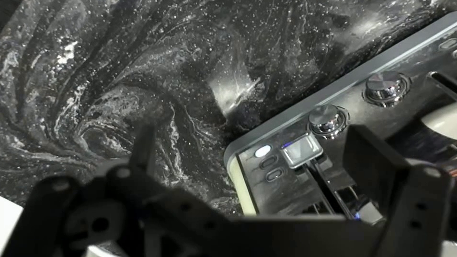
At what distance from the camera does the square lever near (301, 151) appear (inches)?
~11.8 in.
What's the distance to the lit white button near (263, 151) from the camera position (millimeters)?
~348 mm.
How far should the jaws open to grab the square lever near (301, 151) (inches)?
~1.2 in.
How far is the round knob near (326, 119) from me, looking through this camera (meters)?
~0.313 m.
